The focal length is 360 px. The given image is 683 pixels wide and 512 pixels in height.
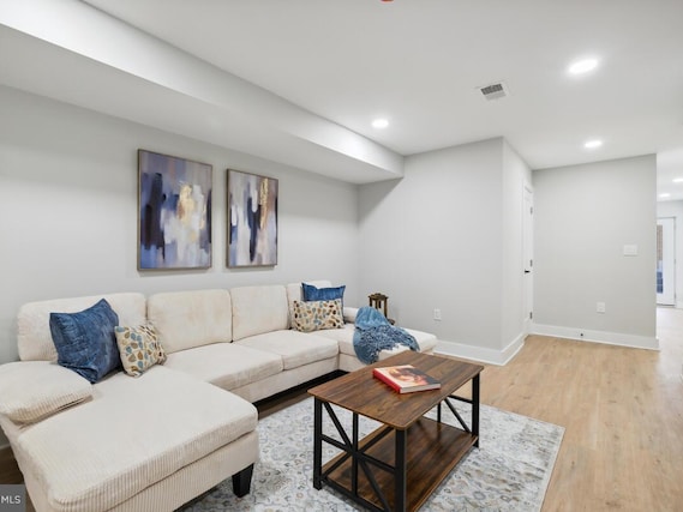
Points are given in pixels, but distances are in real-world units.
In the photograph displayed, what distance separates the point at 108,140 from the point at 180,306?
4.33ft

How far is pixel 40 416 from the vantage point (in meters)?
1.48

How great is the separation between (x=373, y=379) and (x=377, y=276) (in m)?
2.91

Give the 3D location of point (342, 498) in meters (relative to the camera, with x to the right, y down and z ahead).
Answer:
(0.00, 1.18, 1.74)

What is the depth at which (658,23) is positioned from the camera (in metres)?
2.01

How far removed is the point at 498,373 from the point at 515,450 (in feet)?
4.97

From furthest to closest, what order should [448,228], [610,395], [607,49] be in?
[448,228], [610,395], [607,49]

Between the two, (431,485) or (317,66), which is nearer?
(431,485)

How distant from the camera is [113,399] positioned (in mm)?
1684

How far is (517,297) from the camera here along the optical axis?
4573 mm

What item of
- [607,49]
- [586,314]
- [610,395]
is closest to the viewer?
[607,49]

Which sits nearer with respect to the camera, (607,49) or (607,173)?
(607,49)

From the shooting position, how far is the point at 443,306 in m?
4.29

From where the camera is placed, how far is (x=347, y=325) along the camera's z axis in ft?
12.0

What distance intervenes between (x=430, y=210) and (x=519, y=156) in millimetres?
1334

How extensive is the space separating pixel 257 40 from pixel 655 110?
11.1 feet

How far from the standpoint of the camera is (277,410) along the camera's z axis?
2.66 meters

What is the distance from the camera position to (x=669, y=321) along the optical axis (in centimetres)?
644

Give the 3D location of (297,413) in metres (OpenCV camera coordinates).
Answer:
(-0.33, 1.16, 2.62)

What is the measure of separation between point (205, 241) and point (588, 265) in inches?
196

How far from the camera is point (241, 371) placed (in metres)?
2.33

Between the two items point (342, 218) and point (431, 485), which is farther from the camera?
point (342, 218)

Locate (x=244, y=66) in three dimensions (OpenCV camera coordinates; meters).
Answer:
(-0.66, -1.28, 2.38)
